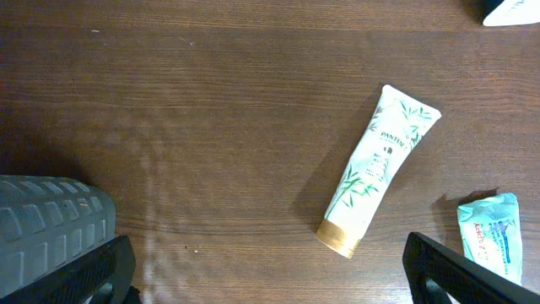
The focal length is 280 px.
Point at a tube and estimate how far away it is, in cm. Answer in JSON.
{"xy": [403, 118], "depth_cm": 33.4}
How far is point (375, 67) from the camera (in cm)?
35.9
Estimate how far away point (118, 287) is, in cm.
8.8
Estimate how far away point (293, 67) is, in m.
0.359
